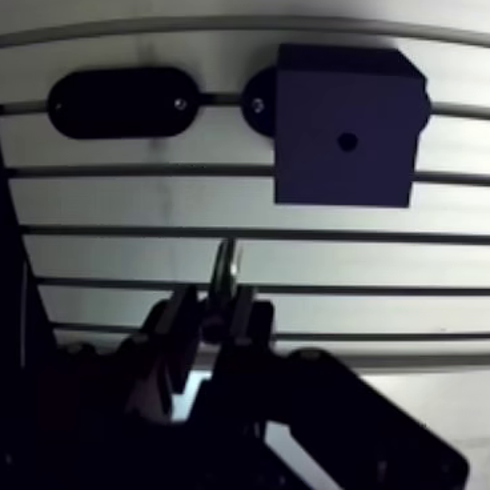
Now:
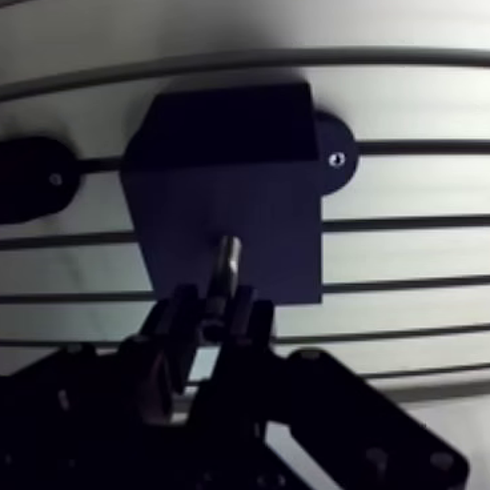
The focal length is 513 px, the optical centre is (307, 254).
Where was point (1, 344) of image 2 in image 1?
[64, 283]
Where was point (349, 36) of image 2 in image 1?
[431, 18]
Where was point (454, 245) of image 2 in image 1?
out of view
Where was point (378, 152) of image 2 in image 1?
[444, 113]
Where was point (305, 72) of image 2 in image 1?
[395, 42]
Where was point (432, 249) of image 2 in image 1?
[476, 206]
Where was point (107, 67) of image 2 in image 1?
[240, 18]
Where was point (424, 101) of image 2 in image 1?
[480, 75]
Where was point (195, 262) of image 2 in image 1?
[316, 157]
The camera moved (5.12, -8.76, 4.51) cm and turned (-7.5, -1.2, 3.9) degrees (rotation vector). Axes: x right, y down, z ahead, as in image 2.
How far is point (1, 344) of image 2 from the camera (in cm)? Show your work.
Same point in image 1: (64, 283)
Lens distortion: too large to triangulate
Estimated depth ~ 35.4 cm
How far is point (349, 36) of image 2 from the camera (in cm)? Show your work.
Same point in image 1: (431, 18)
Lens distortion: too large to triangulate
Estimated depth ~ 21.4 cm
